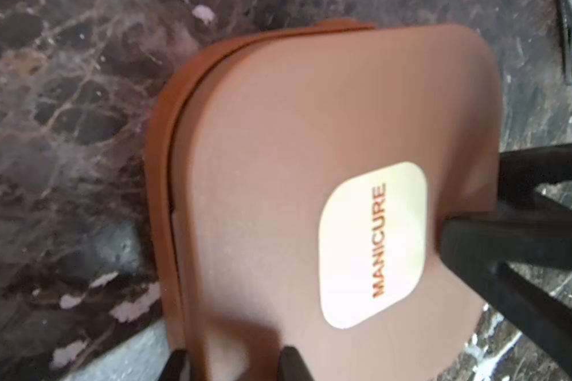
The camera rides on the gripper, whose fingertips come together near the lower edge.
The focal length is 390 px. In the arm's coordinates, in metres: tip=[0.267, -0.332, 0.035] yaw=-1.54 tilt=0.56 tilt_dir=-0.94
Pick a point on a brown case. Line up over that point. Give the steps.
Brown case: at (286, 143)
Where the gripper would land: (231, 368)
Offset right in the image ≈ 0.010 m
Offset up in the image ≈ 0.053 m
Image right, in the arm's axes = (cos(yaw), sin(yaw)) = (cos(-1.54), sin(-1.54)) = (0.031, -1.000)
Image up, in the arm's axes = (-sin(yaw), cos(yaw)) = (1.000, 0.031)
Move = offset right × image right + offset up × image up = 0.010 × (0.031, -1.000) + 0.053 × (1.000, 0.031) = (0.053, -0.008) m
Goal = tip + move = (0.267, -0.332) + (0.053, -0.008) = (0.320, -0.340) m
Distance to move = √(0.053² + (-0.008)²) = 0.054 m
Lined up before moving (within 0.02 m)? 0.054 ≥ 0.02, so no
